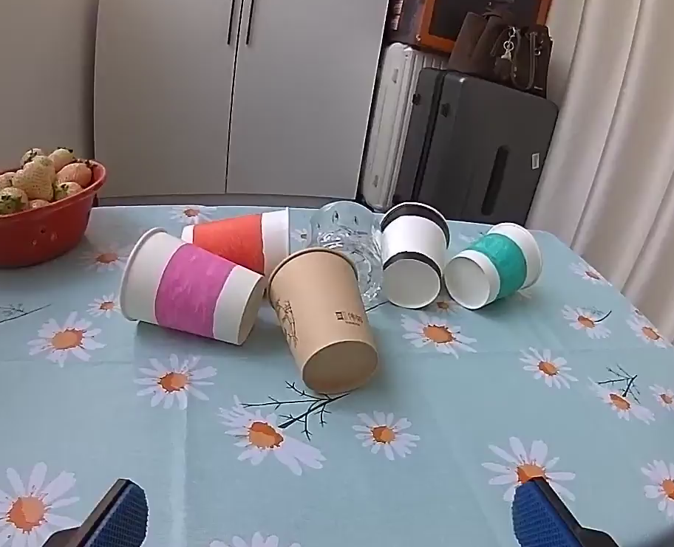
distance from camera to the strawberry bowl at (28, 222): 35.4 centimeters
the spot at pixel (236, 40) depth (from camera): 142.7 centimeters
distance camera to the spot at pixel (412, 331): 38.7 centimeters
